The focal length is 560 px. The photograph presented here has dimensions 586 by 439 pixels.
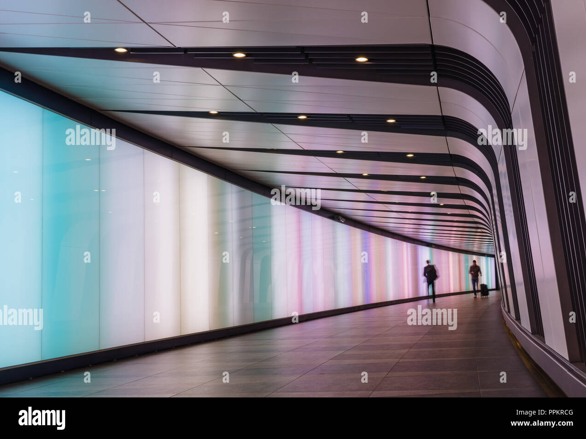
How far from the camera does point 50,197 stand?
378 inches

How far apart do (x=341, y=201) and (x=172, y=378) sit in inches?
602

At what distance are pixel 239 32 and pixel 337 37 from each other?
128 cm

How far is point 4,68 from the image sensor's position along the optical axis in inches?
349

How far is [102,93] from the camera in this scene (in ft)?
32.6

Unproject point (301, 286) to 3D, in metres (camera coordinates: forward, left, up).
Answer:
(21.70, -0.33, -2.59)

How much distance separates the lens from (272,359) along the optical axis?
33.5 ft

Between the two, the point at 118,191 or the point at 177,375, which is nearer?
the point at 177,375

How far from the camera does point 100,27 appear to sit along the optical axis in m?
7.25

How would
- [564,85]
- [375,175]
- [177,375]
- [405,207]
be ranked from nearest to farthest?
[564,85] → [177,375] → [375,175] → [405,207]

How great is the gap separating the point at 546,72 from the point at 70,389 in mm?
7020

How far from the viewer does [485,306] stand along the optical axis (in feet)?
84.3

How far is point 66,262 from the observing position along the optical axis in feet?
32.3

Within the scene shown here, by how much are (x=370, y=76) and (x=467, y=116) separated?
8.36ft

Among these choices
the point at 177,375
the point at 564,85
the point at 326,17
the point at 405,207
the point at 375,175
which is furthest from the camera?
the point at 405,207

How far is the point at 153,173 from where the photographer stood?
1285 cm

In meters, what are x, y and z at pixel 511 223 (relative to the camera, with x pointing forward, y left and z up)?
(10.32, -4.03, -0.07)

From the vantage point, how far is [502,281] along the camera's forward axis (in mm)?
18357

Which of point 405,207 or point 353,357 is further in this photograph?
point 405,207

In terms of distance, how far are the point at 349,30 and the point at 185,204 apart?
8.07 meters

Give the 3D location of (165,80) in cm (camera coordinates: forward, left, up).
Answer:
(922, 209, 229)

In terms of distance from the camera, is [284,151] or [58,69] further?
[284,151]

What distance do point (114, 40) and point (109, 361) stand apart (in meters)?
6.15
